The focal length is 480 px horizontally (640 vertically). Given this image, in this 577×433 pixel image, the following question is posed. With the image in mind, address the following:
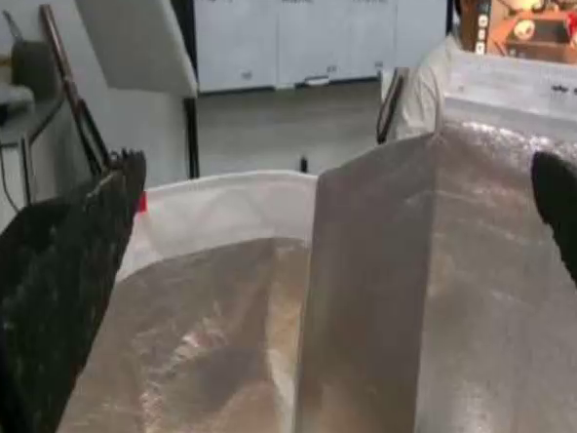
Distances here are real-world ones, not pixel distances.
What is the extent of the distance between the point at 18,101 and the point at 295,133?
1.702 metres

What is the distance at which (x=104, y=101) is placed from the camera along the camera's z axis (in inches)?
111.19

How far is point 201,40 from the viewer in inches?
104.39

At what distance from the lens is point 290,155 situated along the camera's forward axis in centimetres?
321.9

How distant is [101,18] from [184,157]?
1389 millimetres

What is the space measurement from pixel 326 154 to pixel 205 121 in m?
0.856

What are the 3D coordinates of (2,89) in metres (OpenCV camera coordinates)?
(-1.092, -0.366, 1.821)

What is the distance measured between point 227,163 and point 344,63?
2.926 feet

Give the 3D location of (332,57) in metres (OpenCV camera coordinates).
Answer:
(0.283, -0.760, 2.978)

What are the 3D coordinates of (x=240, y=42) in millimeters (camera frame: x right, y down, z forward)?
(-284, -768, 2766)

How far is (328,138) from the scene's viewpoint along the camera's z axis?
3.280 metres

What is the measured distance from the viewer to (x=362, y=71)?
3.072m

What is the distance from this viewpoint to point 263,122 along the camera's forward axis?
10.146ft

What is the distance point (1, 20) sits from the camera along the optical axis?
2257mm

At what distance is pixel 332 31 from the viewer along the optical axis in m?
2.947

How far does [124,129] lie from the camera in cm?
291.0
